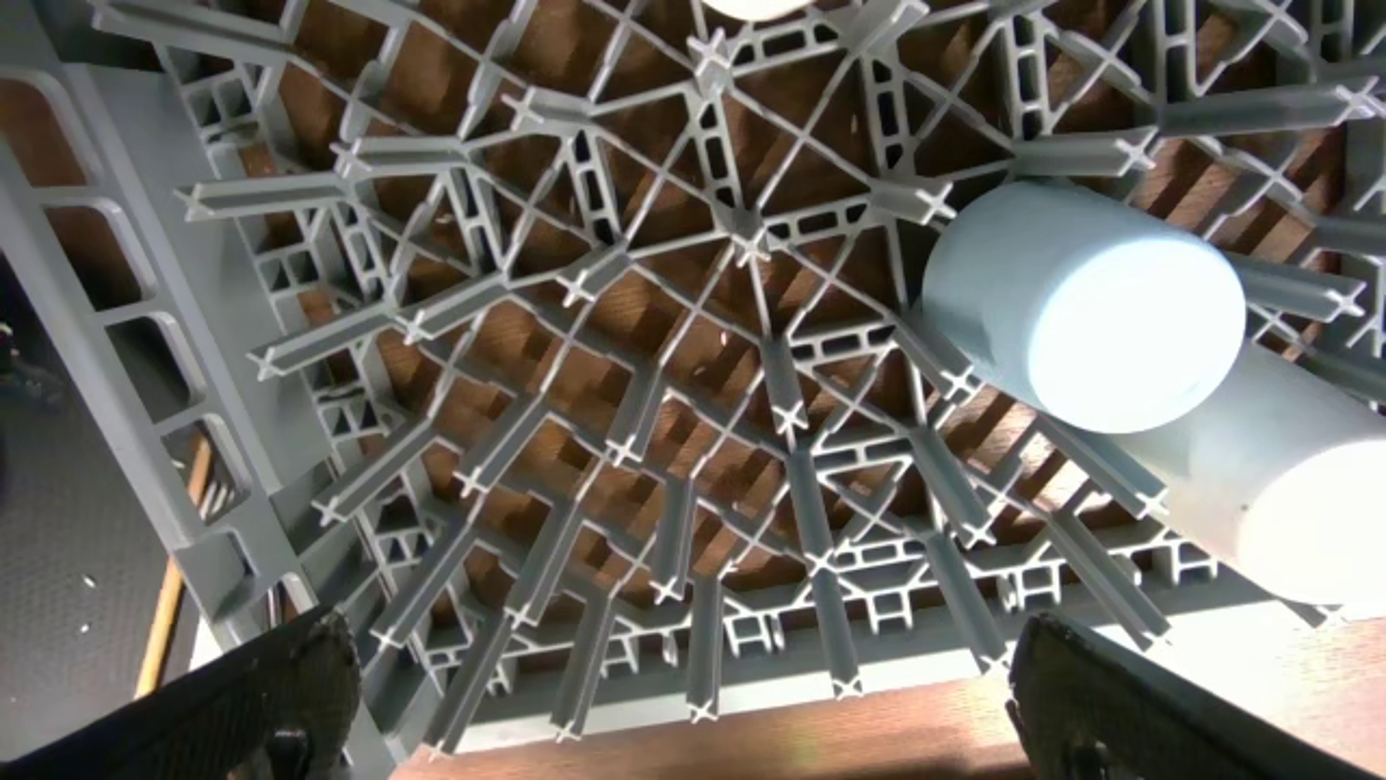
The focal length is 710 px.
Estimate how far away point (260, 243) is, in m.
0.29
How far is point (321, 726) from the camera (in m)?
0.09
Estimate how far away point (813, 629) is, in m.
0.34
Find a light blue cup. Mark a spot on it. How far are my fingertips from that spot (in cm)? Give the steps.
Where the fingertips would meet: at (685, 647), depth: about 9.5 cm
Light blue cup: at (1105, 293), depth: about 18.1 cm
Ahead = object depth - fingertip depth = 18.1 - 9.5 = 8.6 cm
Right of the fingertips: about 10.9 cm
Down from the fingertips: about -6.0 cm
Distance = sqrt(ahead^2 + right^2 + down^2) = sqrt(8.6^2 + 10.9^2 + (-6.0)^2) = 15.1 cm
